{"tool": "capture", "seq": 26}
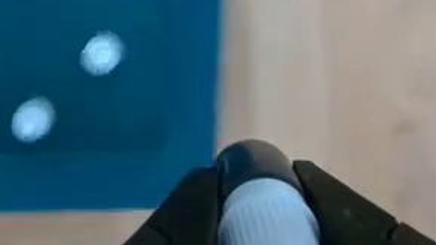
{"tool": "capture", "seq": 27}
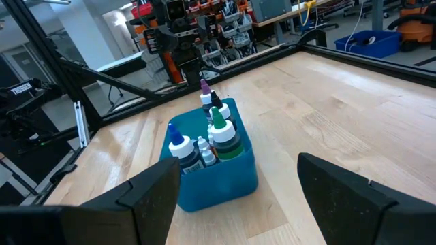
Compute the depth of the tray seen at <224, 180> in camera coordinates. 27.2 cm
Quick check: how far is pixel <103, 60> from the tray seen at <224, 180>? 478.2 cm
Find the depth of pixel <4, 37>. 340.8 cm
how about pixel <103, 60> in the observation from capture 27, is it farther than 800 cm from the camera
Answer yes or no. no
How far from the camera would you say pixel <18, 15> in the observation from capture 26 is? 24.9 cm
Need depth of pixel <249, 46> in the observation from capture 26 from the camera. 28.6 cm
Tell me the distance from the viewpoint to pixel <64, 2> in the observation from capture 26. 25.4 cm
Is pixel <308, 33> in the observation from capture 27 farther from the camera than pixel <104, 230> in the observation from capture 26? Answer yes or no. yes
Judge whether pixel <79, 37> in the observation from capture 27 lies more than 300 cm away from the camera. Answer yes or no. yes
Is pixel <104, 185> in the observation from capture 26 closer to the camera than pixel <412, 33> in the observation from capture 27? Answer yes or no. yes
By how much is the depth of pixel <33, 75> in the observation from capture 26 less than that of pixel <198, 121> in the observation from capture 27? 15.6 cm
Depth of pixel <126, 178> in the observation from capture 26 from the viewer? 28.1 cm
